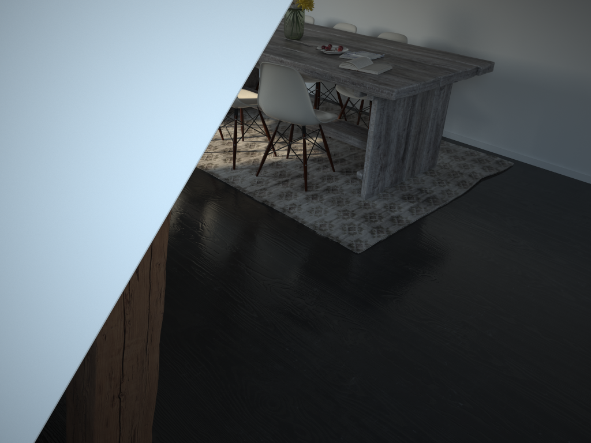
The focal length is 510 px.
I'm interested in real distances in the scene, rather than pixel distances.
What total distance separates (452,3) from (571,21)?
89 cm

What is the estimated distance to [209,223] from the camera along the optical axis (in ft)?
9.52

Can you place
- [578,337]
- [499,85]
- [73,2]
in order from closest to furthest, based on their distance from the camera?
[73,2] → [578,337] → [499,85]

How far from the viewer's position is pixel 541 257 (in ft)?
9.05

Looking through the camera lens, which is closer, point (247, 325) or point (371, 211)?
point (247, 325)

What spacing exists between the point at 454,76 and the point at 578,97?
113 centimetres

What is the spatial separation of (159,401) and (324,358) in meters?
0.64

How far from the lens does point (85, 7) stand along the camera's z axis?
0.22 meters

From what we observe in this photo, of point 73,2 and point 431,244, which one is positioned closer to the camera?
point 73,2

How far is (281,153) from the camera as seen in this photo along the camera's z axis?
3847 mm

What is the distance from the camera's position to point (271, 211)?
306 centimetres

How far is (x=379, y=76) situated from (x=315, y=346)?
157cm

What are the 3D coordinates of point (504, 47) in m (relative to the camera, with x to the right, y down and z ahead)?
(1.54, -1.29, 3.77)

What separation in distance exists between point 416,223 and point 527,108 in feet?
5.02

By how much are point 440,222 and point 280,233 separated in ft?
3.16

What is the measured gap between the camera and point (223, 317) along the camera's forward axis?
7.26 ft

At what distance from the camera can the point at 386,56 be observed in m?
3.32

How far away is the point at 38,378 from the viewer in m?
0.28

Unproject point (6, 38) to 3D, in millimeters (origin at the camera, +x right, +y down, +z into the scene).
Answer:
(-117, -74, 208)

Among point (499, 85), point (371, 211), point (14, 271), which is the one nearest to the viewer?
point (14, 271)

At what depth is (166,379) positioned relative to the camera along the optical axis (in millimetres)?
1900

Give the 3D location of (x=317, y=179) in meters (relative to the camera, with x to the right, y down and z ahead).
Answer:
(0.15, -0.29, 3.47)

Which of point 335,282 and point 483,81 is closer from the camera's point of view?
point 335,282
